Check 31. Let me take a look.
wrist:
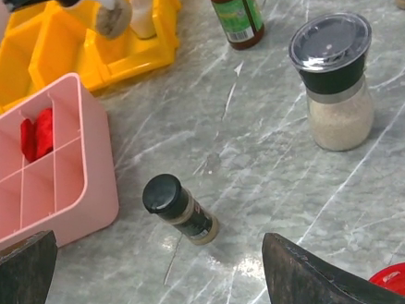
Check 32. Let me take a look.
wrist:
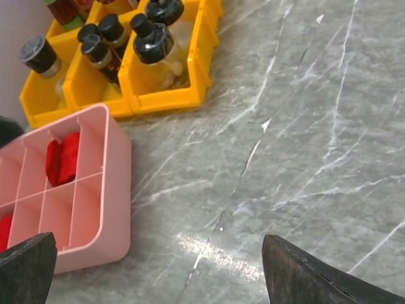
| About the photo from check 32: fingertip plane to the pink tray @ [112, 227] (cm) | 19.0 |
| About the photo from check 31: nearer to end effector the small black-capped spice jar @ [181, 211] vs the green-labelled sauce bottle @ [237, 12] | small black-capped spice jar |
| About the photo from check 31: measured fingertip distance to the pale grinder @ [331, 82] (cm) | 23.3 |
